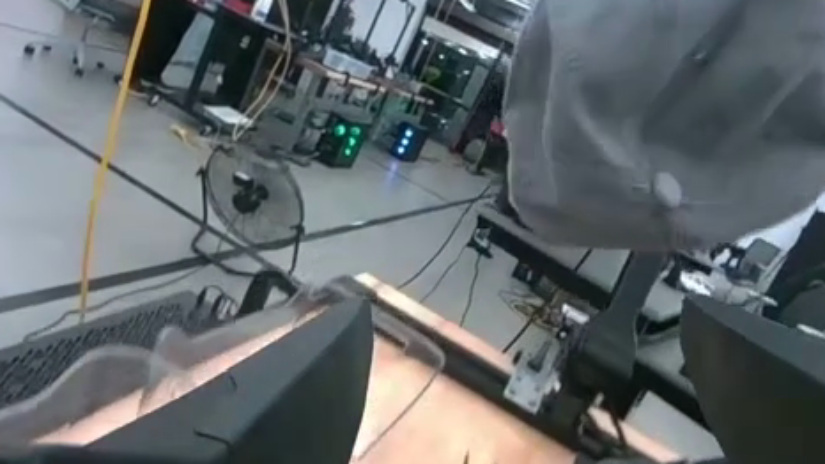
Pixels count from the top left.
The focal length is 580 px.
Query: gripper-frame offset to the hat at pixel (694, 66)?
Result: right by 89 mm, then up by 31 mm, then forward by 161 mm
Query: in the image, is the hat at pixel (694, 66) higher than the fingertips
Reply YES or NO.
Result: YES
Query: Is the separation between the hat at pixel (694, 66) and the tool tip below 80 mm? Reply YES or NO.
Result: NO
